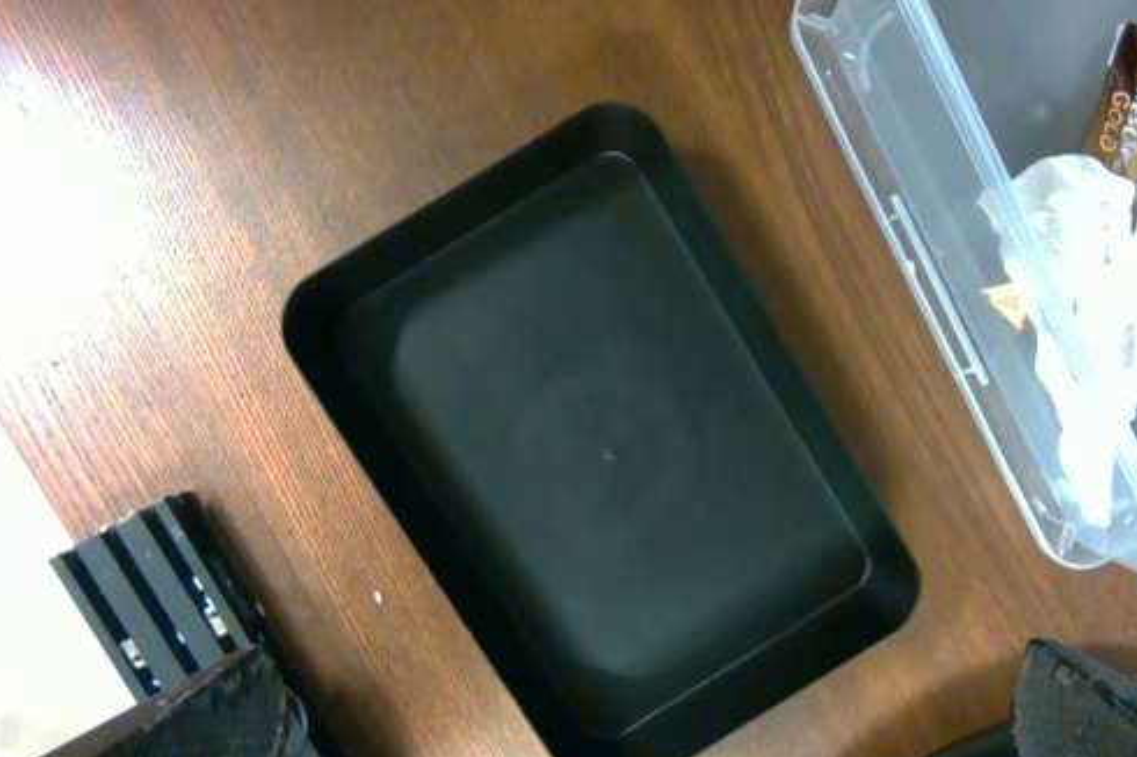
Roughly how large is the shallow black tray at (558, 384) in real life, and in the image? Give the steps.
Actual span: about 28.1 cm
Edge pixels: (446, 196), (764, 709)
Span in the image = sqrt((764 - 446)^2 + (709 - 196)^2) = 604 px
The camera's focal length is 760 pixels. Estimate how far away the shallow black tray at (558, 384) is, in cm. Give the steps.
Depth = focal length * actual span / span in the image = 760 * 28.1 / 604 = 35.4 cm
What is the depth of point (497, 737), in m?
0.376
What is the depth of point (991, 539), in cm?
38.6
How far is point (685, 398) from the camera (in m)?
0.370
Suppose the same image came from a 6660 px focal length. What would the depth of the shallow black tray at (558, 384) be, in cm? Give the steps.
Depth = focal length * actual span / span in the image = 6660 * 28.1 / 604 = 309.8 cm
